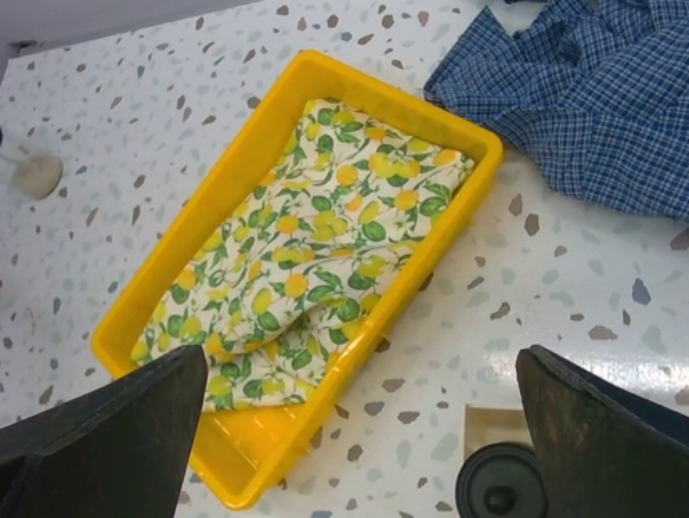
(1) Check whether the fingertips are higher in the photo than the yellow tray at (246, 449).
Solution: Yes.
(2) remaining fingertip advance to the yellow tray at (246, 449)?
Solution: 125 mm.
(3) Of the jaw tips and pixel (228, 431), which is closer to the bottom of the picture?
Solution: Pixel (228, 431).
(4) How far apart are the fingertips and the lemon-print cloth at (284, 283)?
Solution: 324 mm.
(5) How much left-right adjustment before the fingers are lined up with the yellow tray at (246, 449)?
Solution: Left by 108 mm.
